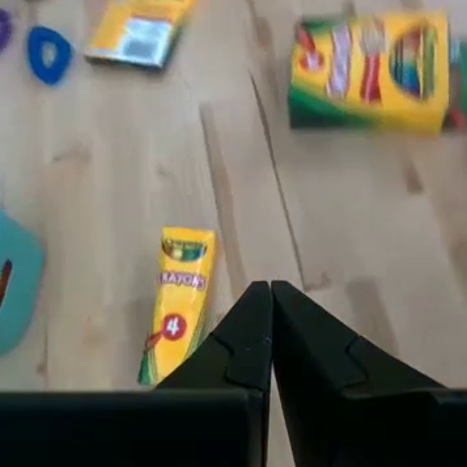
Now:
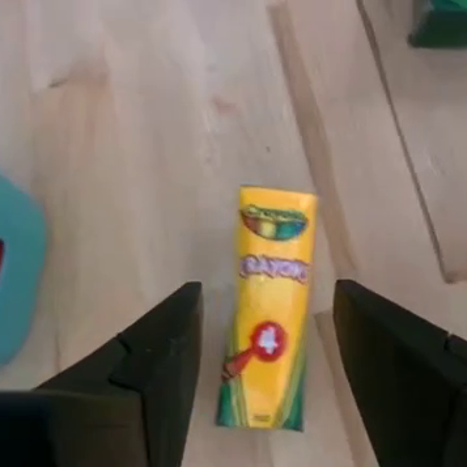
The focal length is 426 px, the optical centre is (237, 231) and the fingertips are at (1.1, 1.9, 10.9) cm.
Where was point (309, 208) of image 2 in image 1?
[209, 240]
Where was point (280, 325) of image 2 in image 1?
[182, 316]
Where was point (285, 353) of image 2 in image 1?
[184, 335]
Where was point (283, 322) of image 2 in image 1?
[184, 314]
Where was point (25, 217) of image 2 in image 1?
[27, 247]
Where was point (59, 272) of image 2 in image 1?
[49, 286]
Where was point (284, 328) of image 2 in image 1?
[184, 318]
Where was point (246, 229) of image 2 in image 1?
[164, 254]
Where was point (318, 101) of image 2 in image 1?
[227, 169]
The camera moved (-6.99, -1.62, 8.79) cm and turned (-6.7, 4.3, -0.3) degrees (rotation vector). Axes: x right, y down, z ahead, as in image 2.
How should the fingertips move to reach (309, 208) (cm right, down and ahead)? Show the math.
Same point in image 1: (209, 240)
Lens distortion: small
Without the rotation = (209, 240) rotated by (6.7, -4.3, 0.3) degrees = (177, 190)
Disparity in x = 177 - 309 = -132 px
Pixels from centre = 177 - 237 = -60 px
Depth = (focal length × move right - pixels from centre × move ahead) / disparity = (426 × (-6.99) - (-60) × 8.79) / (-132) = (-2977.74 - (-527.4)) / (-132) = -2450.34 / (-132) = 18.6 cm
Right of the camera = (x - centre x) × depth / focal length = (309 - 237) × 18.6 / 426 = 3.1 cm
Down from the camera = (y - centre y) × depth / focal length = (208 - 231) × 18.6 / 426 = -1.0 cm
From the fingertips = (right, down, depth) - fingertips = (3.1, -1.0, 18.6) - (1.1, 1.9, 10.9) = (2.0, -2.9, 7.7) cm
Would the fingertips close on that exact spot? no
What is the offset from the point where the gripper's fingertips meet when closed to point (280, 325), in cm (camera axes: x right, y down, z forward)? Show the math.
Same point in image 1: (182, 316)
Lens distortion: small
Without the rotation = (182, 316) rotated by (6.7, -4.3, 0.3) degrees = (150, 266)
Disparity in x = 150 - 280 = -130 px
Pixels from centre = 150 - 237 = -87 px
Depth = (focal length × move right - pixels from centre × move ahead) / disparity = (426 × (-6.99) - (-87) × 8.79) / (-130) = (-2977.74 - (-764.73)) / (-130) = -2213.01 / (-130) = 17.0 cm
Right of the camera = (x - centre x) × depth / focal length = (280 - 237) × 17.0 / 426 = 1.7 cm
Down from the camera = (y - centre y) × depth / focal length = (325 - 231) × 17.0 / 426 = 3.8 cm
From the fingertips = (right, down, depth) - fingertips = (1.7, 3.8, 17.0) - (1.1, 1.9, 10.9) = (0.6, 1.9, 6.1) cm
Would the fingertips close on that exact spot? no
